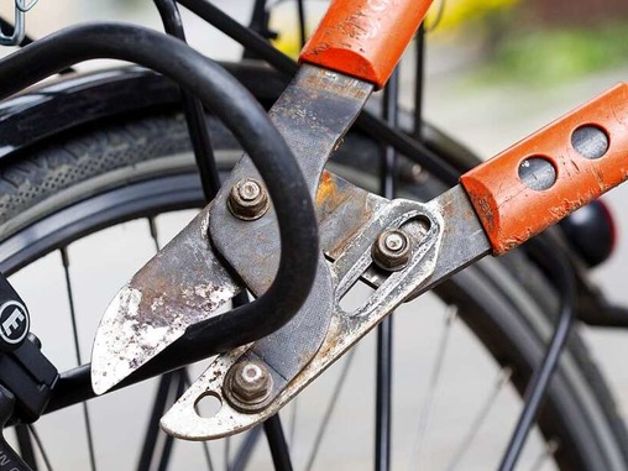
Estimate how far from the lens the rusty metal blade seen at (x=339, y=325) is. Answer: 71.9 centimetres
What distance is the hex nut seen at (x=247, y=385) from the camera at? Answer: 69.8 centimetres
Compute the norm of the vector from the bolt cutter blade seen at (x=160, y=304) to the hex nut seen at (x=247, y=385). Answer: 4.1 centimetres
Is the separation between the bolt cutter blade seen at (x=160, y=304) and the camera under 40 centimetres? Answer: no
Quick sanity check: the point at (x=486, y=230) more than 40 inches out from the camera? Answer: no
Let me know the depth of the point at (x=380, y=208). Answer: 73.6 centimetres
